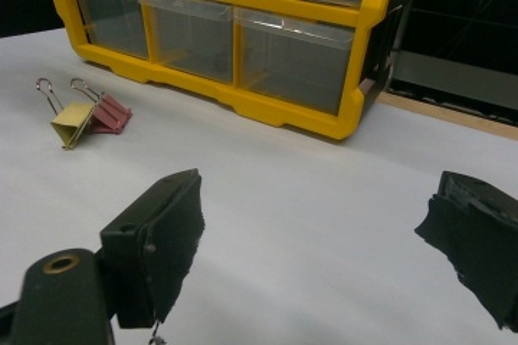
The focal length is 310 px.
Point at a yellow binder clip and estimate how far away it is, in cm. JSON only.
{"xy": [71, 120], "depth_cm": 25.5}
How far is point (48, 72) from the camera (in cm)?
38.9
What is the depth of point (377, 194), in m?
0.252
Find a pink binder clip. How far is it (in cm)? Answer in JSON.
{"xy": [111, 115], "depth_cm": 29.3}
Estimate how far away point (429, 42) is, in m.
1.502
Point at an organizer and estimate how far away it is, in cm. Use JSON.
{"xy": [285, 58], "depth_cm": 29.6}
